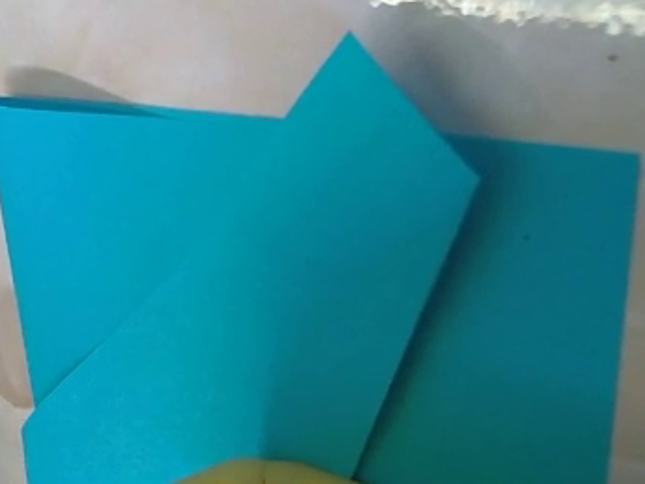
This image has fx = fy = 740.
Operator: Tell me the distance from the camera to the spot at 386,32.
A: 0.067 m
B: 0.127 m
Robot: A
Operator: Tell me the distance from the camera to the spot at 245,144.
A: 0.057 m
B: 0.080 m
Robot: B
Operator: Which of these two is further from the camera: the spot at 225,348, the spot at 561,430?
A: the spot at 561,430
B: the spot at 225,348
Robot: B
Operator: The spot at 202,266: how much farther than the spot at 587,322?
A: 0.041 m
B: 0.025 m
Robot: B
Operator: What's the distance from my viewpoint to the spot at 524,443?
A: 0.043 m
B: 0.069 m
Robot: B
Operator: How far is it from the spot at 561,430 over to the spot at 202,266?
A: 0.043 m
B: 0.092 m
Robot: A
